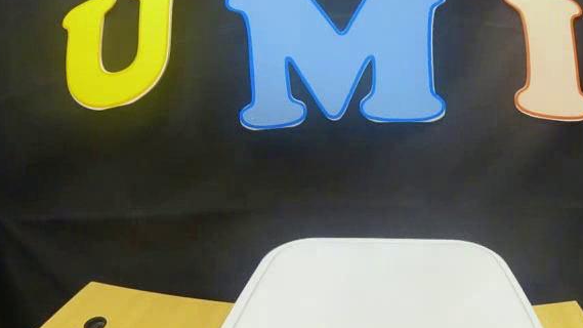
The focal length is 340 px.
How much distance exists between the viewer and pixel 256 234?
0.59 m

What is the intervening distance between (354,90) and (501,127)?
0.835 ft

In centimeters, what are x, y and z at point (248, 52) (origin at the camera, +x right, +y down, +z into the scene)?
(-7.7, -20.8, 51.0)

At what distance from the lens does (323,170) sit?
0.54 meters

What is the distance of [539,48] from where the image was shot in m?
0.41

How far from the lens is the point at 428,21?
0.45 m

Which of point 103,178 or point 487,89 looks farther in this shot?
point 103,178

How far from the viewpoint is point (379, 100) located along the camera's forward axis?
49.3cm

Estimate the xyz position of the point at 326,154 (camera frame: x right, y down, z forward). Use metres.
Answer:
(0.056, -0.018, 0.531)

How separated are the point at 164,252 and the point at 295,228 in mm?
301

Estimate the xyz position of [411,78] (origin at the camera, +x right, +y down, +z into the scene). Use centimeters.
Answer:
(17.8, -15.9, 47.5)

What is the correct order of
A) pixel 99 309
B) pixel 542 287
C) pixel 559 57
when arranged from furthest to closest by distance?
pixel 99 309, pixel 542 287, pixel 559 57

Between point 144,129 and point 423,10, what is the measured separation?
0.53m

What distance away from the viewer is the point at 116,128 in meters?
0.58

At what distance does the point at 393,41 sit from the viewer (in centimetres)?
46.5

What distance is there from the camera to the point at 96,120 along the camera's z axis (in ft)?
1.92

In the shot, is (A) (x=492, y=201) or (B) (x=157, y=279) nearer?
(A) (x=492, y=201)

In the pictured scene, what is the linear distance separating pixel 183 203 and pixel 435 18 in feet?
1.87

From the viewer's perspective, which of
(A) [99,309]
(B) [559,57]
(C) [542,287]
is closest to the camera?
(B) [559,57]

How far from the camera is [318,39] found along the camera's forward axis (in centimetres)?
48.5

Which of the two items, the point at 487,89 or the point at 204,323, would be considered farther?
the point at 204,323

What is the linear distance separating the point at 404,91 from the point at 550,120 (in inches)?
10.67

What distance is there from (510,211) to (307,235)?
37.5 cm
